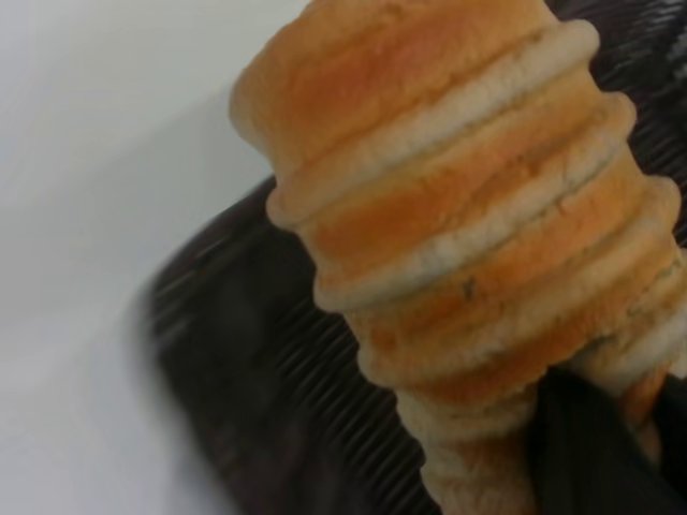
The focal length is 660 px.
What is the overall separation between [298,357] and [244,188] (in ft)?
0.286

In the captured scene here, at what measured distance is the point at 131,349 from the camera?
30.1cm

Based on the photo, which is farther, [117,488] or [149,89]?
[149,89]

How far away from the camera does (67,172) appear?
31.2cm

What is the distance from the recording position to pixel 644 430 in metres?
0.102

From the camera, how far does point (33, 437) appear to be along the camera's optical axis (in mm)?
288

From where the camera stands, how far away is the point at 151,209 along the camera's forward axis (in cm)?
31.4

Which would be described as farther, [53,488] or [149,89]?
[149,89]

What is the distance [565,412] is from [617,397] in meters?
0.010

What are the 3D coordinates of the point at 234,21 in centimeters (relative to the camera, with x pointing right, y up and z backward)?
(-5.9, 12.4, -33.7)

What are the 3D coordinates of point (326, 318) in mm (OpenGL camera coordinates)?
(-11, -25, -316)

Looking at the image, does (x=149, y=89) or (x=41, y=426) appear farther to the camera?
(x=149, y=89)

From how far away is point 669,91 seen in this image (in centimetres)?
36.5

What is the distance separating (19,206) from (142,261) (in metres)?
0.060

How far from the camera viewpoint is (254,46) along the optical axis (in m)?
0.337

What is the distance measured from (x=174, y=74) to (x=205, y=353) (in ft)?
0.456

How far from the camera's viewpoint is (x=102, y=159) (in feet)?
1.034

